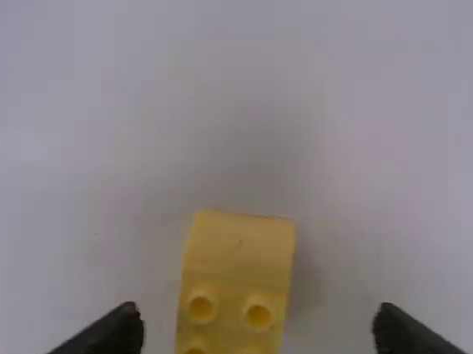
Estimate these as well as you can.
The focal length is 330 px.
The lateral and vertical move bringing the gripper in line with the yellow block is 0.5cm to the left and 1.8cm up.
